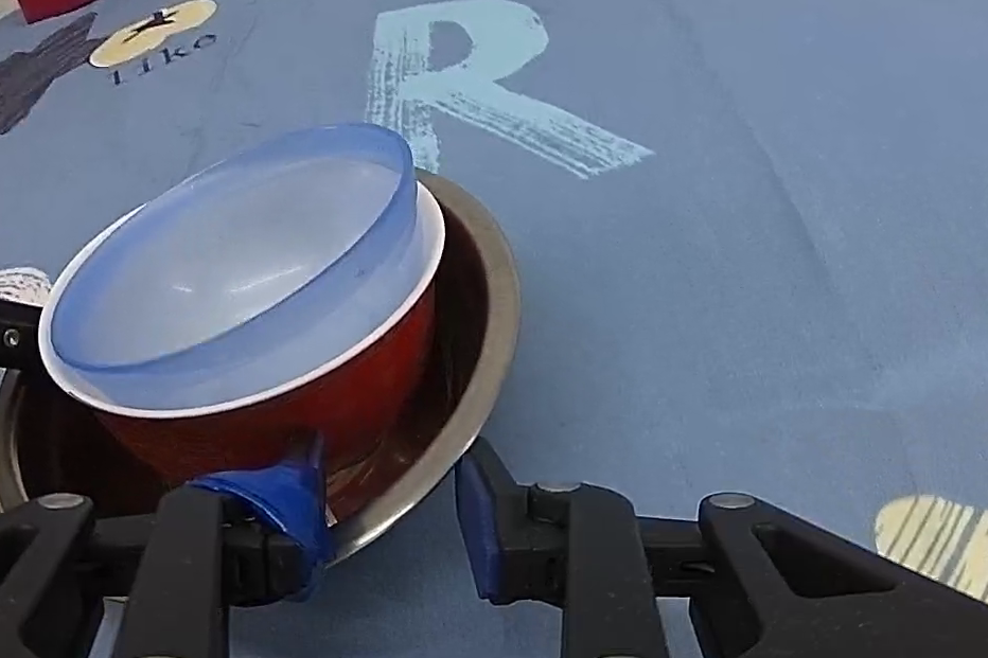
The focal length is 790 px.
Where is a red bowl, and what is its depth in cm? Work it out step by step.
Location: (364, 393)
Edge pixels: (149, 466), (425, 361)
Size in the image = sqrt((425 - 149)^2 + (466 - 361)^2) = 295 px
Physical size ≈ 5.9 cm
Distance = focal length * physical size / size in the image = 790 * 5.9 / 295 = 15.8 cm
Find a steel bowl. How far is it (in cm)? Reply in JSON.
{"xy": [52, 441], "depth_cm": 17.5}
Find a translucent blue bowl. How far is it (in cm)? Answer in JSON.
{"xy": [246, 278], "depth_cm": 20.2}
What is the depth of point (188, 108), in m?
0.44
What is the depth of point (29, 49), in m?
0.67
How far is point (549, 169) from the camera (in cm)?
30.4
